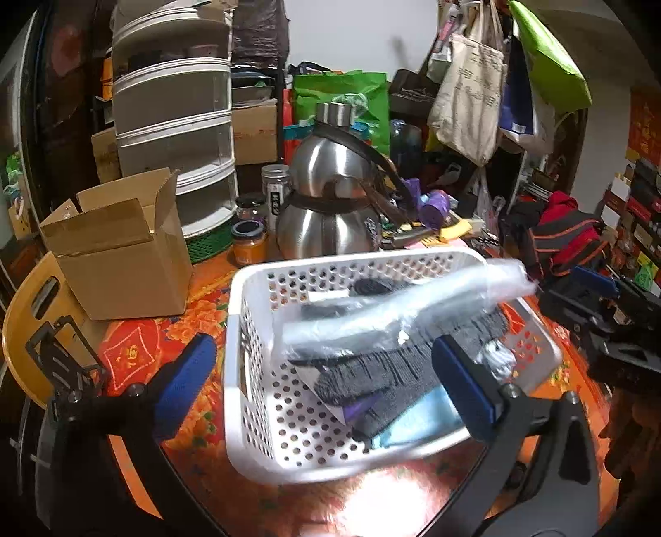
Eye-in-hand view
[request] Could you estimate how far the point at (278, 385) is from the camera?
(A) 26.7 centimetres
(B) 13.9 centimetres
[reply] (A)
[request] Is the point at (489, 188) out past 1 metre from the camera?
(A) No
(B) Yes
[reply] (A)
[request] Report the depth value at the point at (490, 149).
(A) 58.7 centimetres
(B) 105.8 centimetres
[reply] (A)
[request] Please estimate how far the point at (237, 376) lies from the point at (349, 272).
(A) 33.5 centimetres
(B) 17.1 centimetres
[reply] (B)
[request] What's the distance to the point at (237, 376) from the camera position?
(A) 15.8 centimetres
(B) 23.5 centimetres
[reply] (A)
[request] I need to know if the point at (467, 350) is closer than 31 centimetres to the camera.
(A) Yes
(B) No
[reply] (A)
